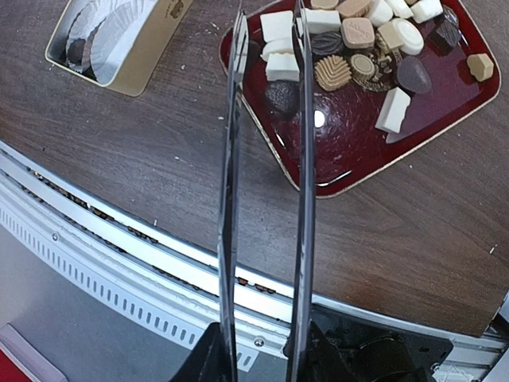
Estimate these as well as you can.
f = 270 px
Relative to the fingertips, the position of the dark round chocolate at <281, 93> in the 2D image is higher.
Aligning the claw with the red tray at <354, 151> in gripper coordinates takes 8 cm right and 3 cm up.
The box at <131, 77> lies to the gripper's left.
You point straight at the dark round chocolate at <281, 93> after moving 2 cm right and 7 cm up.
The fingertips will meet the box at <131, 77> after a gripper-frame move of 11 cm left, 9 cm up and 17 cm forward.
